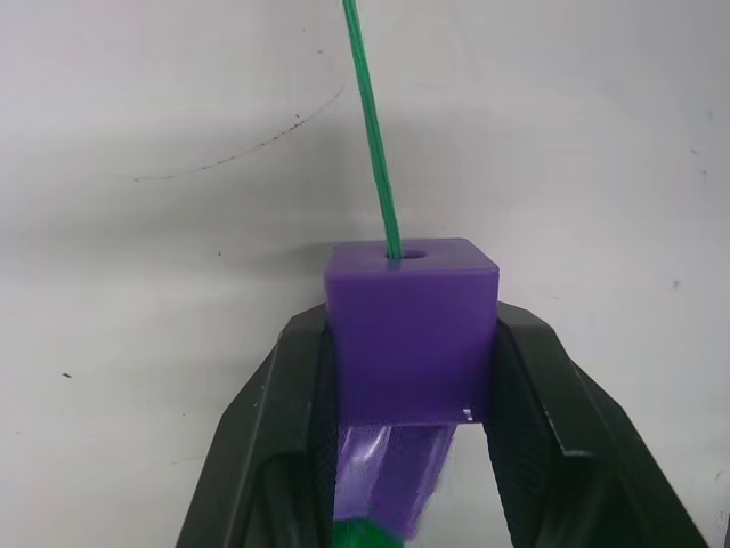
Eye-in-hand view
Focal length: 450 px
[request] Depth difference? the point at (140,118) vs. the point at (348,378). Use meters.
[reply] 0.022
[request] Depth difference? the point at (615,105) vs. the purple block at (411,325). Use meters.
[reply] 0.026
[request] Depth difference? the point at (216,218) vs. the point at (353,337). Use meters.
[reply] 0.031
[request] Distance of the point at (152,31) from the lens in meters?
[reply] 0.099
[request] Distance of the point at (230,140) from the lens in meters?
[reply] 0.105
